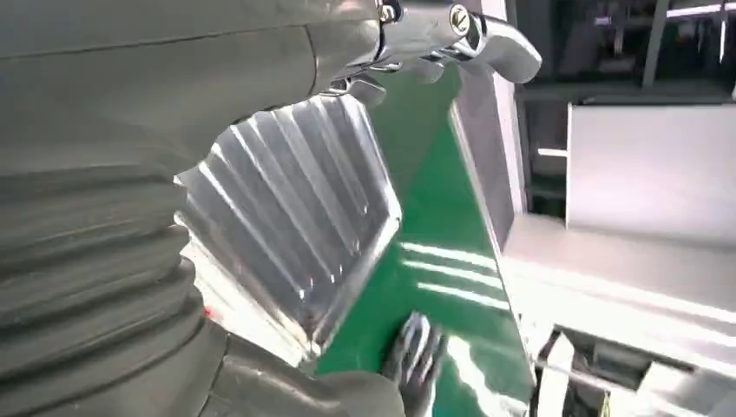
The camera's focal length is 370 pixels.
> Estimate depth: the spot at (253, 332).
about 14.0 inches
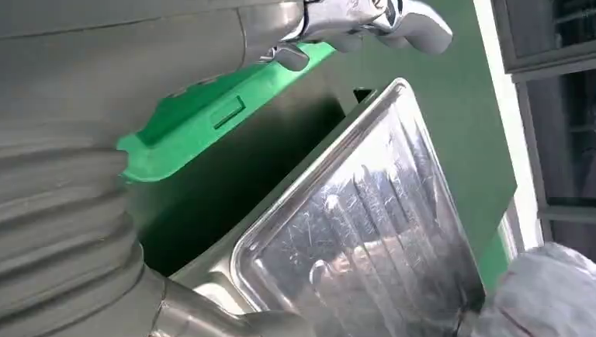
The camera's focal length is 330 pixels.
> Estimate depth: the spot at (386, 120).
about 10.8 inches
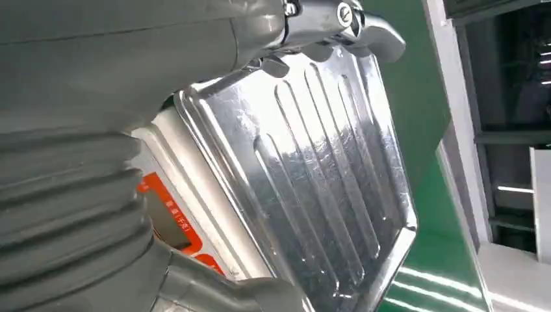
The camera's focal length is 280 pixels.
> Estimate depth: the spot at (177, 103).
about 6.7 inches
